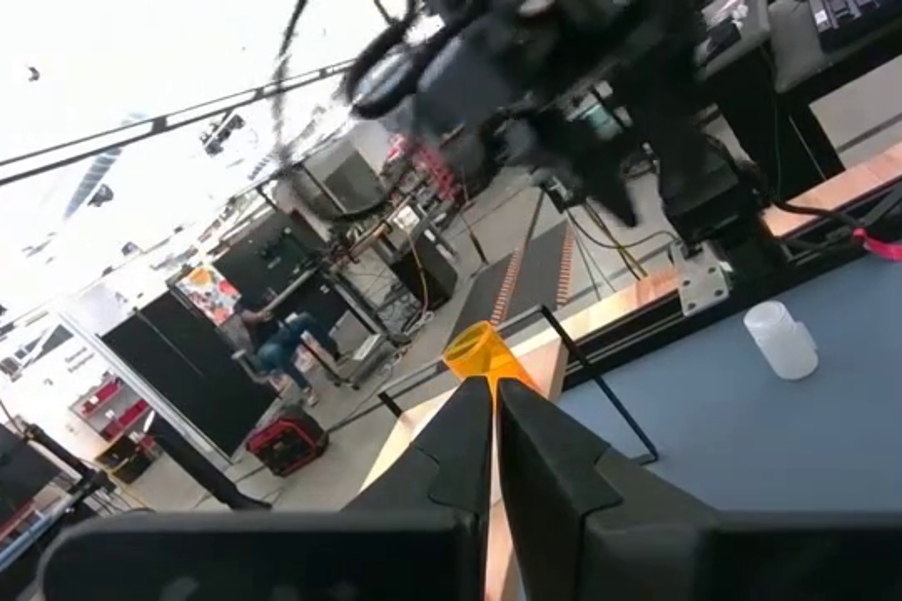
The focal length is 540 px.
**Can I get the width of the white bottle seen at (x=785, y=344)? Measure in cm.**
3.7 cm

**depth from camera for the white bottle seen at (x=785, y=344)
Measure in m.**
0.425 m

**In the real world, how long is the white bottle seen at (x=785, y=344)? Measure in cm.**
6.9 cm

